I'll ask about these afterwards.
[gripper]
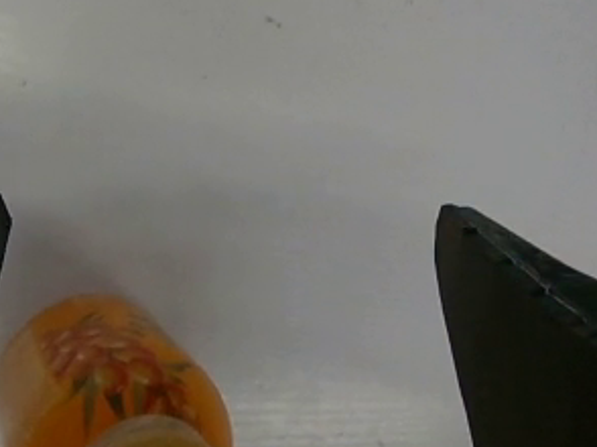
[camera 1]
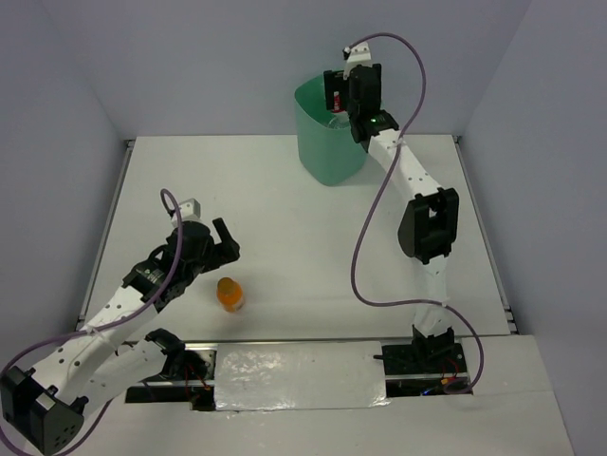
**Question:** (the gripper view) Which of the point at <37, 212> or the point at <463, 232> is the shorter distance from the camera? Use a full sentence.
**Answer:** Of the point at <463, 232> and the point at <37, 212>, the one nearer the lens is the point at <463, 232>.

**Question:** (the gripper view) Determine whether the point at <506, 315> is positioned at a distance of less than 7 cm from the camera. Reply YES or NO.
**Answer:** NO

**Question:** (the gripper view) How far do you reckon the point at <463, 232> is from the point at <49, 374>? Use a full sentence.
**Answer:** The actual distance between the point at <463, 232> and the point at <49, 374> is close to 13.4 cm.

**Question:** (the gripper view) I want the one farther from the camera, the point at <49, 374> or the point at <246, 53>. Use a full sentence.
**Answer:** Of the point at <49, 374> and the point at <246, 53>, the one sitting further away is the point at <246, 53>.

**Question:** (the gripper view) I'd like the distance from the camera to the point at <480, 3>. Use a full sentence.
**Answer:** The distance between the camera and the point at <480, 3> comes out to 33.1 cm.

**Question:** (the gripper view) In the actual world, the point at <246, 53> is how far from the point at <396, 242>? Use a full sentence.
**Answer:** In the real scene, the point at <246, 53> and the point at <396, 242> are separated by 9.9 cm, point to point.

